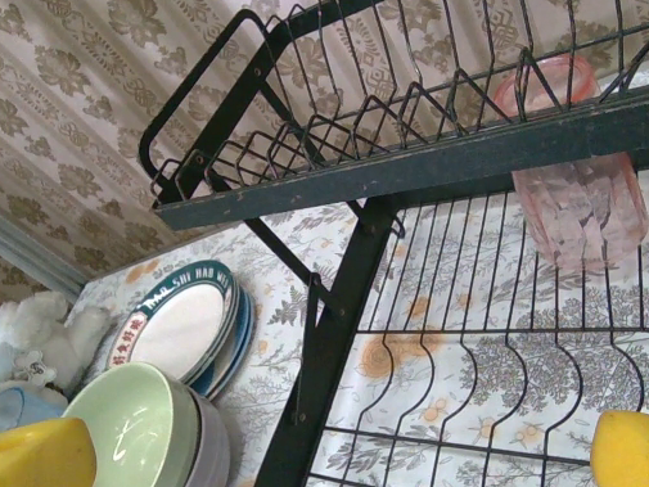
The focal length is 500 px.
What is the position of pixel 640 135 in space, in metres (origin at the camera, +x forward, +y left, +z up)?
(0.150, -0.097, 0.033)

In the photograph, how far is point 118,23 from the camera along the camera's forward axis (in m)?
0.588

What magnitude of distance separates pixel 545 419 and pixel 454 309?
126 millimetres

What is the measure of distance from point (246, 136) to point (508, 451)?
506 millimetres

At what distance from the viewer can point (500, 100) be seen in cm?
31.7

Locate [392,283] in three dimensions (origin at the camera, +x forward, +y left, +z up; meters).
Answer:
(0.504, -0.069, -0.040)

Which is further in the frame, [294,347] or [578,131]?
[294,347]

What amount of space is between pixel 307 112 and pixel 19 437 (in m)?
0.588

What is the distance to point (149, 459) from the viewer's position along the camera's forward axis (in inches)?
18.57

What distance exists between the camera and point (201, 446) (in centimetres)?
41.0

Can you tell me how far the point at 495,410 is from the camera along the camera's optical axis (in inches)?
14.33

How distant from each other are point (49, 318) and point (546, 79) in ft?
2.212

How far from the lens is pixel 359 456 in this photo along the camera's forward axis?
401 mm

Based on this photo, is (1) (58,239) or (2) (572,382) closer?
(2) (572,382)

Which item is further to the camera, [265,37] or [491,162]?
[265,37]

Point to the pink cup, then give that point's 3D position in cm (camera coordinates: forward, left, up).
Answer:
(580, 203), at (34.1, -17.7, 2.7)

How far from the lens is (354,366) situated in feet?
1.519

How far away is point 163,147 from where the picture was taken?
0.716m
